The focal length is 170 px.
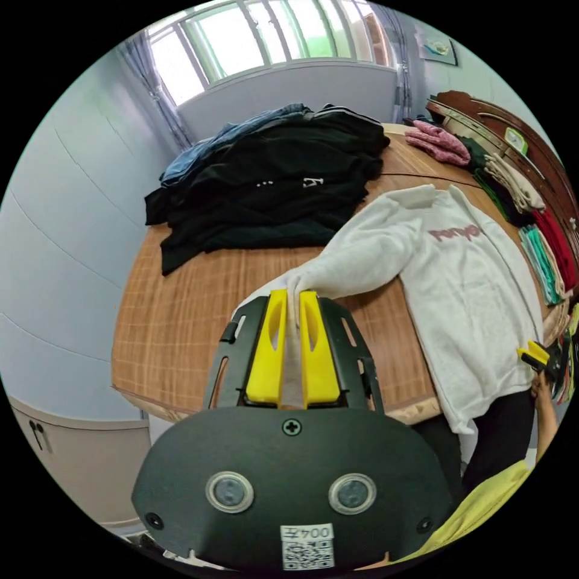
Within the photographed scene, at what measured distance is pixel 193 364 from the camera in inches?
18.53

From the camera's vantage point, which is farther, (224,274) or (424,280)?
(224,274)

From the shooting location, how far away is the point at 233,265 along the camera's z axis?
59.6cm

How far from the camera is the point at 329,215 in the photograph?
536 mm

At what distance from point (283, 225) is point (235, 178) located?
0.31 meters

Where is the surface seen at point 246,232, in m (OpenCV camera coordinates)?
(-0.172, -0.238, 0.596)

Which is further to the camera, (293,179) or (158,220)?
(158,220)

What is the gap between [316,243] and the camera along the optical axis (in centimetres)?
54.4

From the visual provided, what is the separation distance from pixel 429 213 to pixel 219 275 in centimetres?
86.5

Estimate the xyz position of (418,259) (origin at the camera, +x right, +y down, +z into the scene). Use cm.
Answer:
(40.6, -11.9, 45.6)

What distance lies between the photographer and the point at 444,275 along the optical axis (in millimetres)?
418

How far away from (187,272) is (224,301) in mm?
264

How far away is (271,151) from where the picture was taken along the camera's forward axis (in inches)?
20.57

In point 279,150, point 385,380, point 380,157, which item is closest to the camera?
point 385,380

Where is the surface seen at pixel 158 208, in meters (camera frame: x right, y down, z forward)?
(-0.816, -0.530, 0.759)

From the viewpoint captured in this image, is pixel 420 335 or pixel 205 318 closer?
pixel 420 335

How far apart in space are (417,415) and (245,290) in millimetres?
625

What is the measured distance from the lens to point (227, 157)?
1.868ft

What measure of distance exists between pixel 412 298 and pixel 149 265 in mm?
1143

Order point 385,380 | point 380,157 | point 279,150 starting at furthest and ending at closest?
point 380,157 → point 279,150 → point 385,380

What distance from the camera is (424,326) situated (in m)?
0.38

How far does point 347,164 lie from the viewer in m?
0.54

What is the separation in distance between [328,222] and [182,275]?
0.62 m
